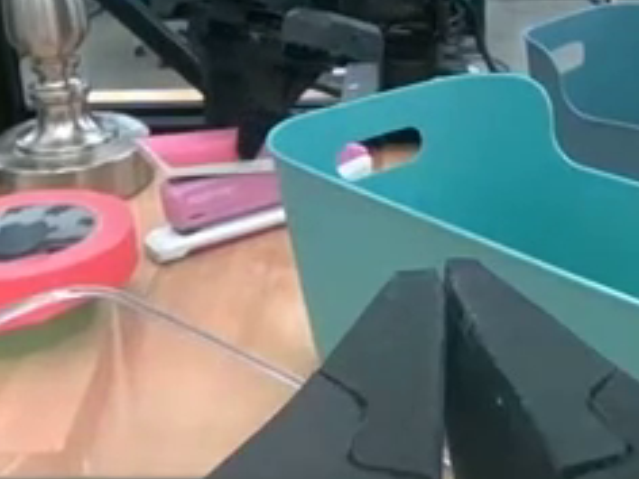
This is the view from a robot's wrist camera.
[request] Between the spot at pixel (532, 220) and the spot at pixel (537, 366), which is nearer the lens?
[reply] The spot at pixel (537, 366)
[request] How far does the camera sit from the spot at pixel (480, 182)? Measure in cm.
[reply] 47.1 centimeters
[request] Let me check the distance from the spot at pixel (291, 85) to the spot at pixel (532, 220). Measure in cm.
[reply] 19.0 centimeters
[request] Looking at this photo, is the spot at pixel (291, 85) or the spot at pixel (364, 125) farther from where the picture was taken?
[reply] The spot at pixel (291, 85)
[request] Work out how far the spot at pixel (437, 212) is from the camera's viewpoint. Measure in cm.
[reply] 46.2 centimeters
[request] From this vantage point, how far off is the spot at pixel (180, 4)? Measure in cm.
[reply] 58.1 centimeters
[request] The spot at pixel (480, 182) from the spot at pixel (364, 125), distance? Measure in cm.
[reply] 9.3 centimeters
